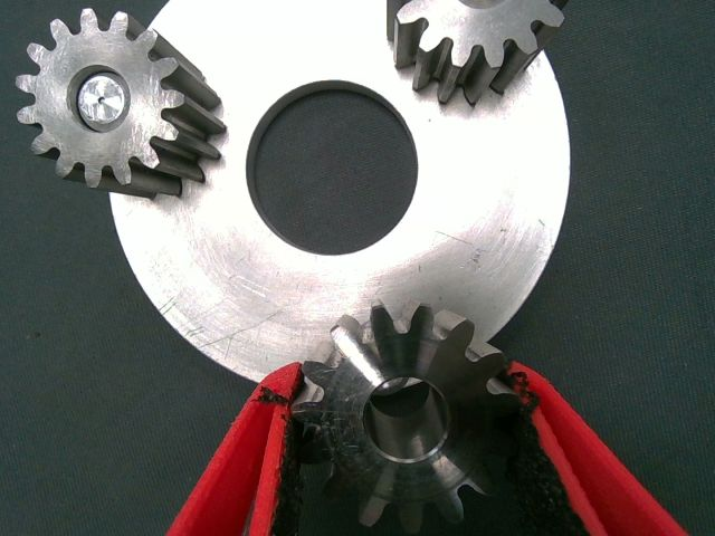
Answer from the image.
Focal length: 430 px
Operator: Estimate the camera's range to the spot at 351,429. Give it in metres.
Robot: 0.076 m
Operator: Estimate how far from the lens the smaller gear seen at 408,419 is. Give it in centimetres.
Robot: 8.7 cm
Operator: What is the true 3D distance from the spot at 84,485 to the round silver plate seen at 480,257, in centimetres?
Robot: 15.5 cm
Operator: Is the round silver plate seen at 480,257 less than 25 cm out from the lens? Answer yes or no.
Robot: yes
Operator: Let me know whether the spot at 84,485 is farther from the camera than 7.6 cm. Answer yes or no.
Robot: yes
